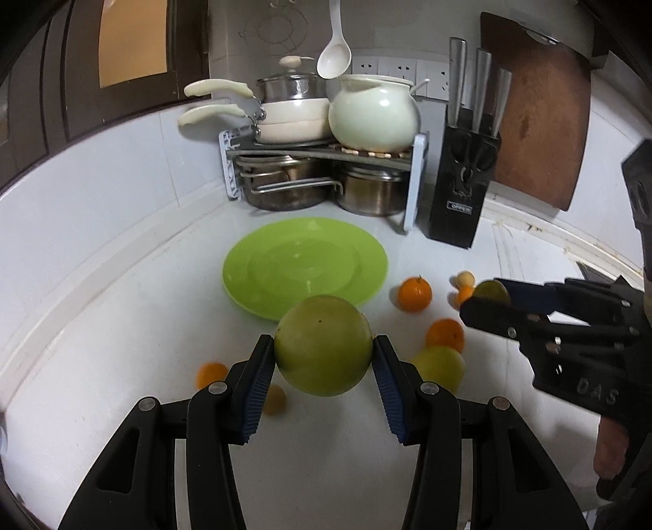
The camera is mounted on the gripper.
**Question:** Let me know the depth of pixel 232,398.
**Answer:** 7.3 cm

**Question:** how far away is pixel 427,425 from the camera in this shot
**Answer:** 6.4 cm

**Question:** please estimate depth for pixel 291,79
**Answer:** 36.0 cm

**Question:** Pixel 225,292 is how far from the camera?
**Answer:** 31.4 cm

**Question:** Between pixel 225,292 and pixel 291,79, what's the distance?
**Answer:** 39.8 cm

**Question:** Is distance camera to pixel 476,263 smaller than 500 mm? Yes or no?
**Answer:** yes

